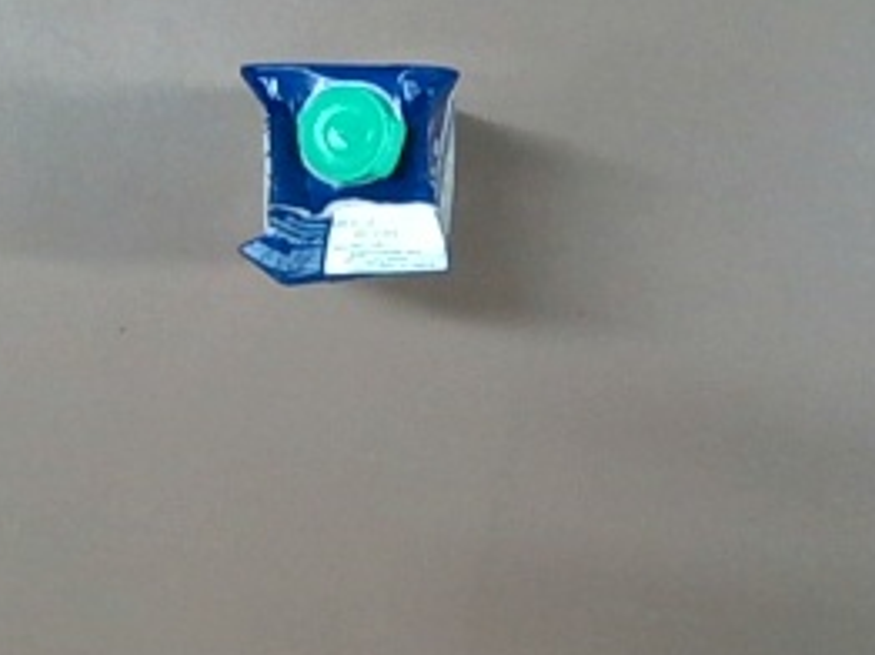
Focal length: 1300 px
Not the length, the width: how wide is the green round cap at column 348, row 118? 0.034 meters
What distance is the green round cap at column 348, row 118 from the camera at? 0.406 meters
